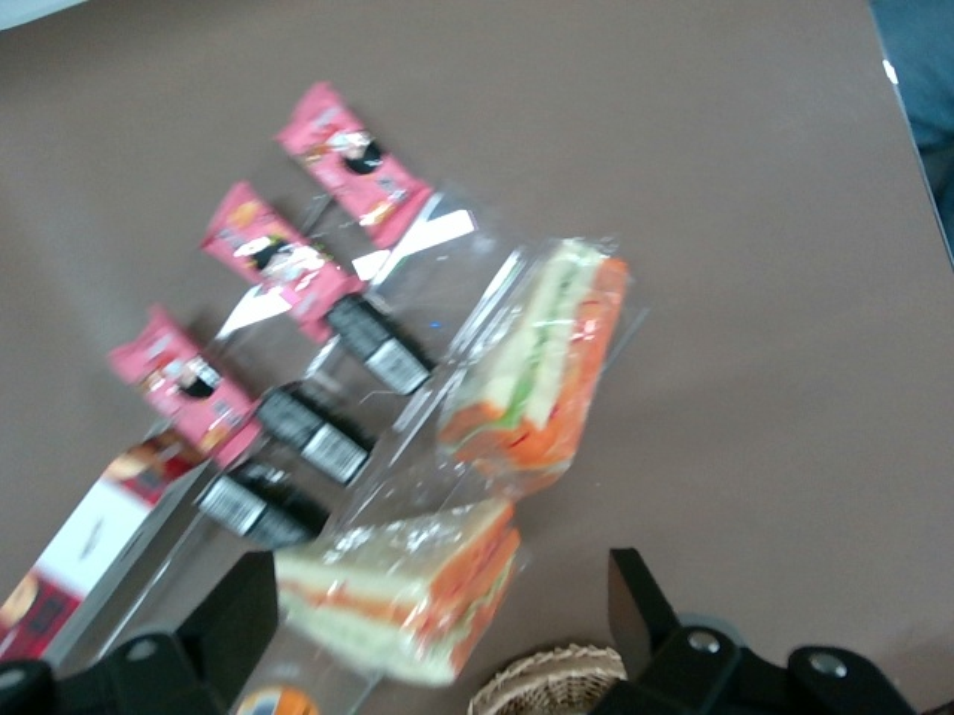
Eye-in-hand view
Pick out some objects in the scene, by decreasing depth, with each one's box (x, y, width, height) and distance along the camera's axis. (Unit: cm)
- clear plastic tray: [58, 192, 468, 522]; 49.2 cm
- wicker basket: [468, 645, 157, 70]; 48.2 cm
- pink snack package: [109, 307, 152, 159]; 42.3 cm
- pink snack package: [201, 182, 163, 161]; 41.8 cm
- pink snack package: [276, 82, 156, 167]; 41.5 cm
- black package with barcode: [198, 462, 131, 88]; 35.0 cm
- black package with barcode: [325, 293, 110, 102]; 34.9 cm
- black package with barcode: [256, 381, 118, 103]; 34.9 cm
- wrapped sandwich: [276, 499, 244, 186]; 25.1 cm
- wrapped sandwich: [438, 240, 191, 253]; 24.3 cm

